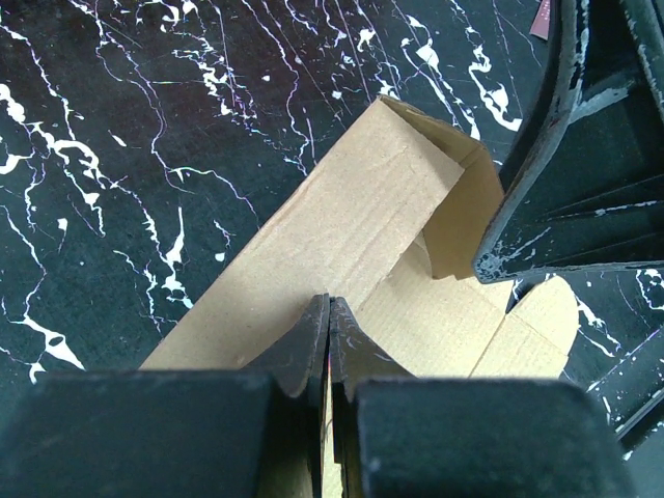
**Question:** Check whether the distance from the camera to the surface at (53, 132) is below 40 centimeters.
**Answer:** yes

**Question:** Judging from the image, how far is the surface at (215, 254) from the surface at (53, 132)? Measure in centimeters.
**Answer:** 12.2 centimeters

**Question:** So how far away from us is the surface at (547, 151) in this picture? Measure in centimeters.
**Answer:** 12.7 centimeters

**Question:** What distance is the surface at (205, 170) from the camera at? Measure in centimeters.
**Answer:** 25.0 centimeters

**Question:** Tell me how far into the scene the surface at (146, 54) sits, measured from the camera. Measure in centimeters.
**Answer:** 26.1 centimeters

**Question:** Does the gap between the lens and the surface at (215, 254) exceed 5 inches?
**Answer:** yes

